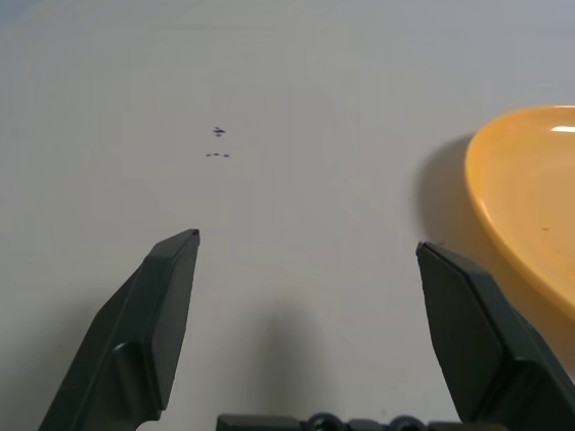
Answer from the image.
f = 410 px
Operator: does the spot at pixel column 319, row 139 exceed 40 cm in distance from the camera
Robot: No
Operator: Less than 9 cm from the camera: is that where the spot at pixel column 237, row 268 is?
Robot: No
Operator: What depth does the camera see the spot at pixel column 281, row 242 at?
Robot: ~20.2 cm
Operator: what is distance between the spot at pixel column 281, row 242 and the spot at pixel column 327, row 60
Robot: ~18.7 cm
